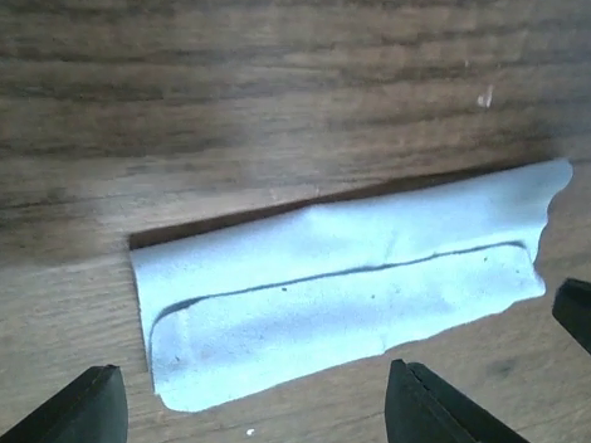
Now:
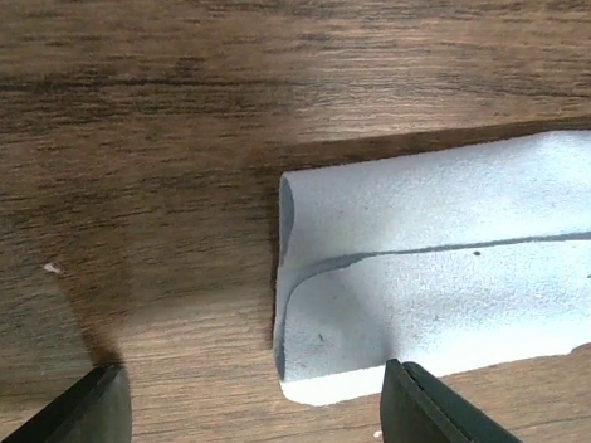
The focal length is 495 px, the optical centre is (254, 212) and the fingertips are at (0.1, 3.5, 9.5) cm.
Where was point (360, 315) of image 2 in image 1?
[203, 341]
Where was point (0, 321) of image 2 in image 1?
out of view
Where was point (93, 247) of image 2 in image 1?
[6, 310]
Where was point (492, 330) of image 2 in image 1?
[306, 342]
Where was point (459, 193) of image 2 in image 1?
[255, 251]
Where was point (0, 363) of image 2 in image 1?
out of view
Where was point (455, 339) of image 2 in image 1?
[280, 351]
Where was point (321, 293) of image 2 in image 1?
[172, 328]
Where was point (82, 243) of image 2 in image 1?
out of view
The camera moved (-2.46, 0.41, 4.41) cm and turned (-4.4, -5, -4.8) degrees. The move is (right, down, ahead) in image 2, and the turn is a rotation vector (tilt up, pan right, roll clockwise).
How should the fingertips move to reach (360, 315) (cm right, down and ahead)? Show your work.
Same point in image 1: (203, 341)
Lens distortion: small
With the camera's turn undone = (203, 341) rotated by (4.4, 5, 4.8) degrees = (238, 298)
Shift in x = 238 - 360 = -122 px
Pixels from centre = 238 - 254 = -16 px
Depth = (focal length × move right - pixels from centre × move ahead) / shift = (495 × (-2.46) - (-16) × 4.41) / (-122) = (-1217.7 - (-70.56)) / (-122) = -1147.14 / (-122) = 9.4 cm
Right of the camera = (x - centre x) × depth / focal length = (360 - 254) × 9.4 / 495 = 2.0 cm
Down from the camera = (y - centre y) × depth / focal length = (315 - 212) × 9.4 / 495 = 2.0 cm
From the fingertips = (right, down, depth) - fingertips = (2.0, 2.0, 9.4) - (0.1, 3.5, 9.5) = (1.9, -1.5, -0.1) cm
Between the fingers? maybe
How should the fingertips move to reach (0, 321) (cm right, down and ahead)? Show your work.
Same point in image 1: out of view, so can't triangulate
Depth by eye ≈ 8.3 cm
Right of the camera = (x - centre x) × depth / focal length = (0 - 254) × 8.3 / 495 = -4.3 cm
Down from the camera = (y - centre y) × depth / focal length = (321 - 212) × 8.3 / 495 = 1.8 cm
From the fingertips = (right, down, depth) - fingertips = (-4.3, 1.8, 8.3) - (0.1, 3.5, 9.5) = (-4.4, -1.7, -1.2) cm
Between the fingers? no
